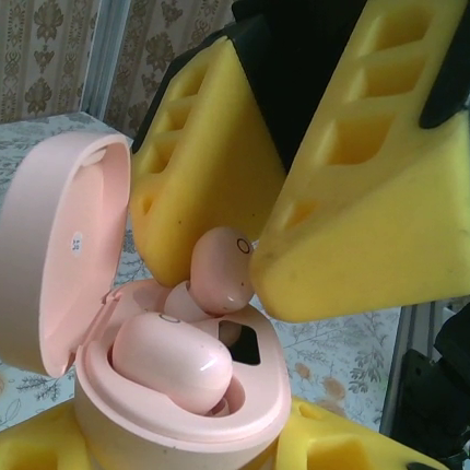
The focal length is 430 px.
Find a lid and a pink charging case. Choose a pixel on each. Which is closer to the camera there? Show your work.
Lid: at (51, 208), depth ≈ 5.6 cm
Pink charging case: at (58, 314), depth ≈ 7.7 cm
Compare the depths: 5.6 < 7.7
Answer: lid
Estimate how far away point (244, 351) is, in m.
0.083
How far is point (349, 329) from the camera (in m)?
0.575
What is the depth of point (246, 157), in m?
0.117
